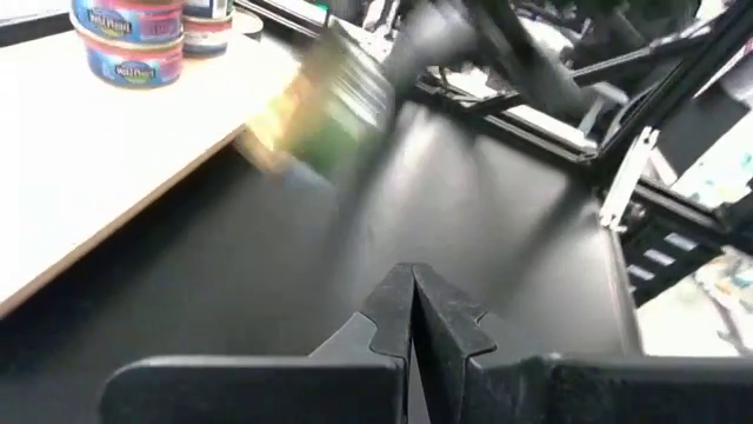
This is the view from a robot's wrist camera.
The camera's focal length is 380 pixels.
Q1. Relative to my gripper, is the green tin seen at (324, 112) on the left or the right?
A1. left

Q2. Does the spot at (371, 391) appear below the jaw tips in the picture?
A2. yes

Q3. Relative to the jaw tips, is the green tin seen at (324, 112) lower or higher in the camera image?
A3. higher

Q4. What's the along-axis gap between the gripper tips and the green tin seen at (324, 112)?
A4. 86 millimeters

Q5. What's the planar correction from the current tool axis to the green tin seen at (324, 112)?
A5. left by 36 millimeters, up by 40 millimeters

